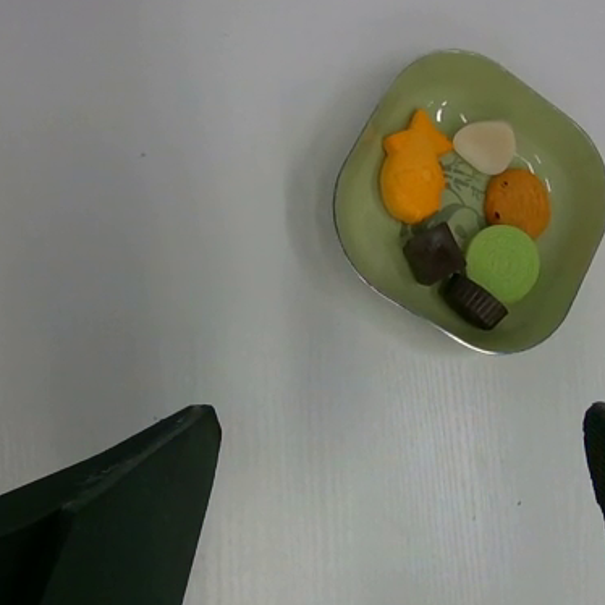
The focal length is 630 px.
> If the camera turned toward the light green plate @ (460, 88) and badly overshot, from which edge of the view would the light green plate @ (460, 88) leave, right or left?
Left.
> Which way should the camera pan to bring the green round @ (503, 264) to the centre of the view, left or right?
Right.
